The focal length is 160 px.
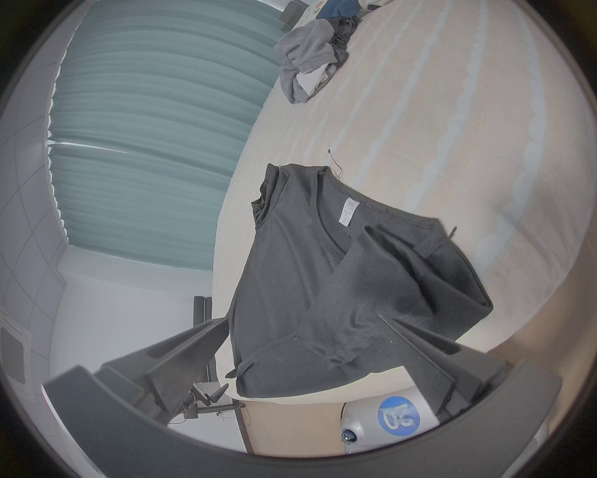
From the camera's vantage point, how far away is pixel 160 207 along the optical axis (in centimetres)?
148.9

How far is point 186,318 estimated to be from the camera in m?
1.904

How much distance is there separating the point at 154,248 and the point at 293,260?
2.524 meters

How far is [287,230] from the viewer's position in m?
0.298

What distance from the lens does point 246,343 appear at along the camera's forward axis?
374mm

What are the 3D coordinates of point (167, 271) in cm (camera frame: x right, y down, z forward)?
(-203.3, 50.3, 205.0)

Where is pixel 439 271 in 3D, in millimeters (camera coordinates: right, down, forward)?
(106, 24, 96)

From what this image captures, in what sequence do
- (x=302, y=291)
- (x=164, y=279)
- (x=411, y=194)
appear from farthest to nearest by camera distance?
1. (x=164, y=279)
2. (x=302, y=291)
3. (x=411, y=194)

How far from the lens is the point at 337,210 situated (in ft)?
0.678

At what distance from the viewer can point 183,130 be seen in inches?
43.36

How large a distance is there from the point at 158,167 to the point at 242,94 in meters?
1.080

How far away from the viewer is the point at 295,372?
0.205 meters

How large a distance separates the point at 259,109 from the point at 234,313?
1.611m

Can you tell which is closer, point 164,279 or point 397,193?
point 397,193

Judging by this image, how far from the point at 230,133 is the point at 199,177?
0.554 meters

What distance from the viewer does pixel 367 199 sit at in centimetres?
17.0

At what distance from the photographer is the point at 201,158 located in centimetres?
134.9

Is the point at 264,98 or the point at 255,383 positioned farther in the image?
the point at 264,98

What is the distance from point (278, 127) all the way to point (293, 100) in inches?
4.59

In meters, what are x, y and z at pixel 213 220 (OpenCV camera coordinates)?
(-1.078, -0.235, 1.889)

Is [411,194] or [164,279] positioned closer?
[411,194]

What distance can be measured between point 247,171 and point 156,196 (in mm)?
1457

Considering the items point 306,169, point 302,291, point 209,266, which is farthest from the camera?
point 209,266
